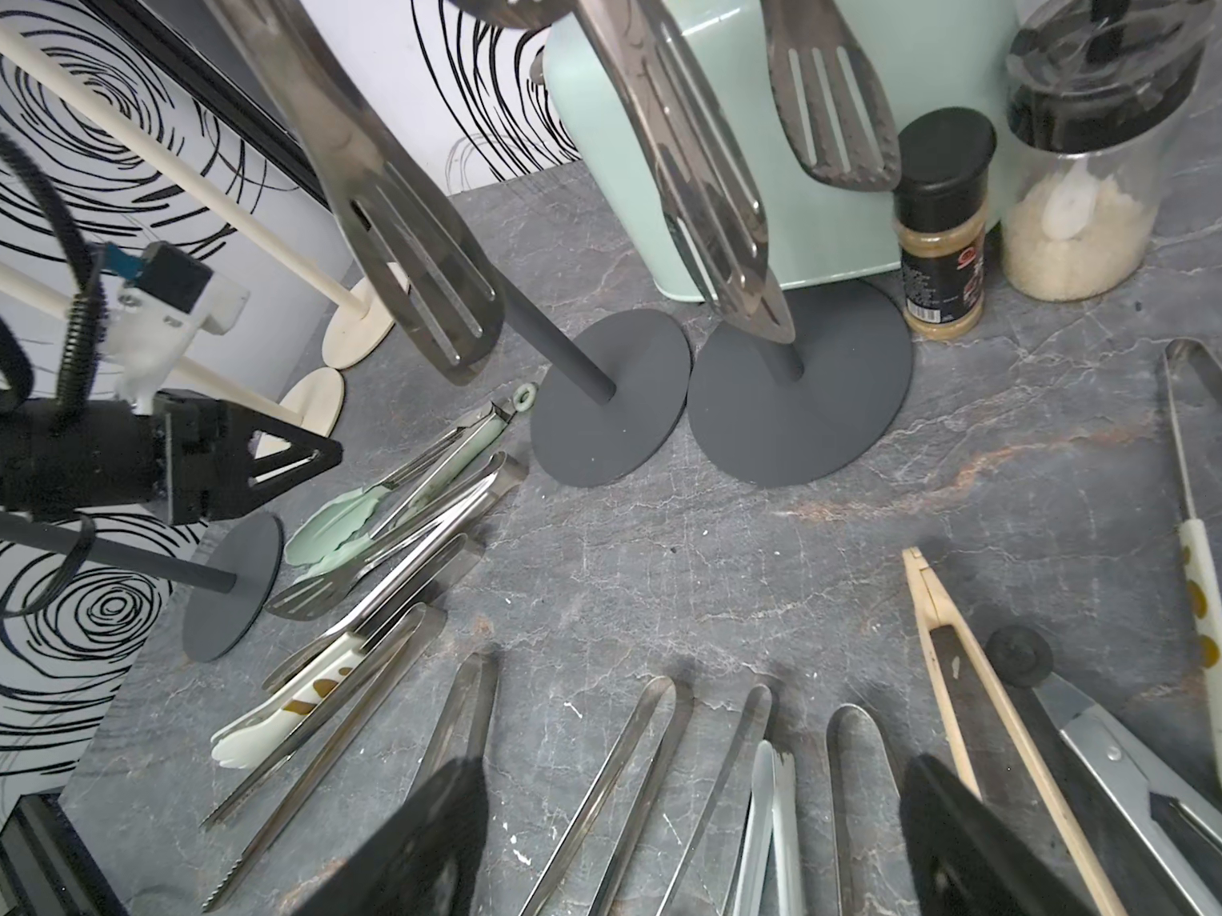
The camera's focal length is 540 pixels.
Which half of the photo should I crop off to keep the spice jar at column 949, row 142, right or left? left
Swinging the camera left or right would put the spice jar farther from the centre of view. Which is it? left
